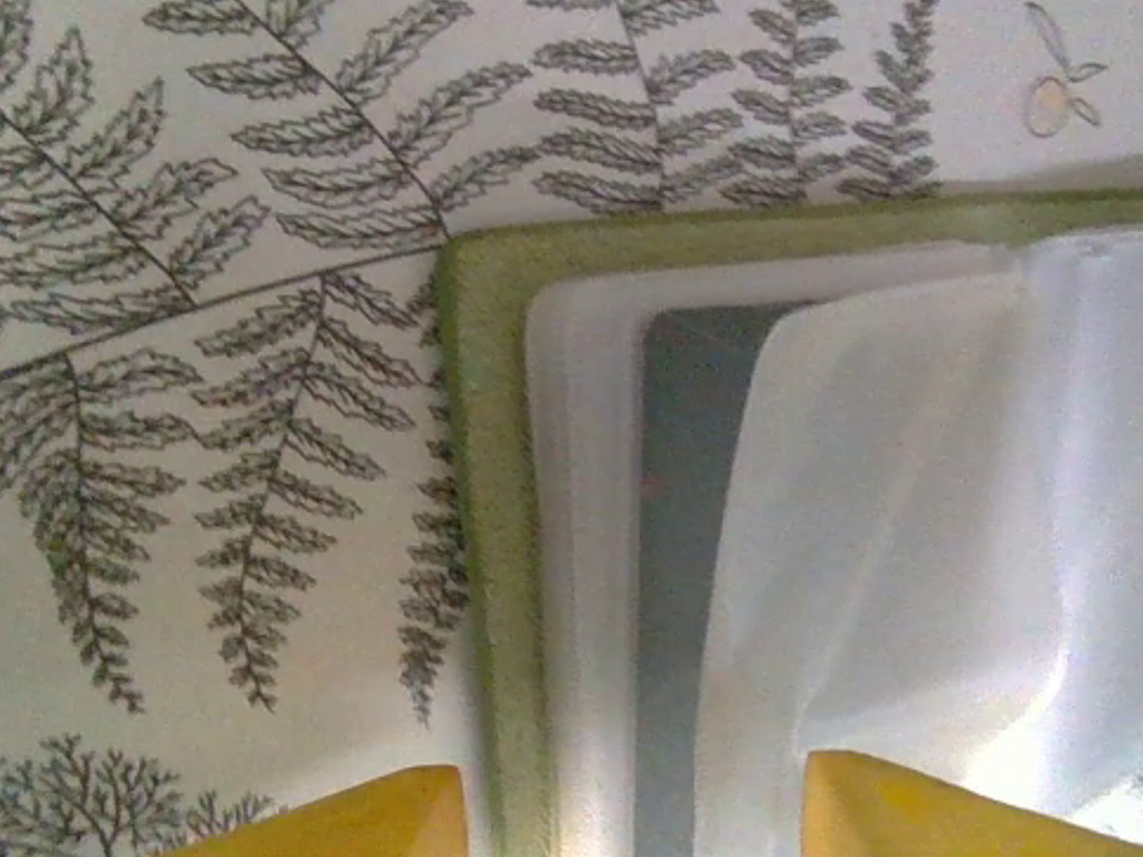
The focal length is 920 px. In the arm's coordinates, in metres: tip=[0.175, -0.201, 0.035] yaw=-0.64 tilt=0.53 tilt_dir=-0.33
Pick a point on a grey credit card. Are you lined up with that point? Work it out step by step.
Grey credit card: at (700, 352)
Where the gripper would land: (557, 717)
Error right in the picture: about 0.016 m
Error up in the picture: about 0.043 m
Picture right, in the arm's axes = (cos(yaw), sin(yaw)) = (cos(-0.64), sin(-0.64)) = (0.802, -0.597)
Picture up, in the arm's axes = (-sin(yaw), cos(yaw)) = (0.597, 0.802)
Move = error right * picture right + error up * picture up = 0.016 * (0.802, -0.597) + 0.043 * (0.597, 0.802) = (0.039, 0.025) m
New position = tip + move = (0.175, -0.201) + (0.039, 0.025) = (0.214, -0.176) m
Length of the move = sqrt(0.039^2 + 0.025^2) = 0.046 m
Lined up (within 0.02 m)? 0.046 >= 0.02, so no
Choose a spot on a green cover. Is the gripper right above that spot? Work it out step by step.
Green cover: at (492, 275)
Where the gripper would land: (557, 717)
Error right in the picture: about -0.005 m
Error up in the picture: about 0.052 m
Picture right, in the arm's axes = (cos(yaw), sin(yaw)) = (cos(-0.64), sin(-0.64)) = (0.802, -0.597)
Picture up, in the arm's axes = (-sin(yaw), cos(yaw)) = (0.597, 0.802)
Move = error right * picture right + error up * picture up = -0.005 * (0.802, -0.597) + 0.052 * (0.597, 0.802) = (0.027, 0.045) m
New position = tip + move = (0.175, -0.201) + (0.027, 0.045) = (0.202, -0.156) m
Length of the move = sqrt(0.027^2 + 0.045^2) = 0.052 m
Lined up (within 0.02 m)? 0.052 >= 0.02, so no
